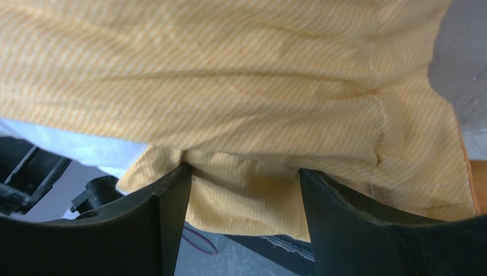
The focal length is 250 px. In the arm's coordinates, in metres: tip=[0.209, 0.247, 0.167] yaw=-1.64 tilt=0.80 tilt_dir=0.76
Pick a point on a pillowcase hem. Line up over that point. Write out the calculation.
Pillowcase hem: pixel (247, 195)
Spot straight below the gripper: (245, 167)
Gap right in the image ≈ 0.010 m
Gap up in the image ≈ -0.008 m
Image right, in the arm's axes = (cos(yaw), sin(yaw)) = (cos(-1.64), sin(-1.64)) = (-0.069, -0.998)
Image up, in the arm's axes = (-sin(yaw), cos(yaw)) = (0.998, -0.069)
Move = gap right · image right + gap up · image up = 0.010 · (-0.069, -0.998) + (-0.008) · (0.998, -0.069) = (-0.009, -0.009) m
New position = tip + move = (0.209, 0.247) + (-0.009, -0.009) = (0.200, 0.238) m
Length of the move = √((-0.009)² + (-0.009)²) = 0.013 m
Lined up to begin with (within 0.02 m)? 0.013 < 0.02, so yes
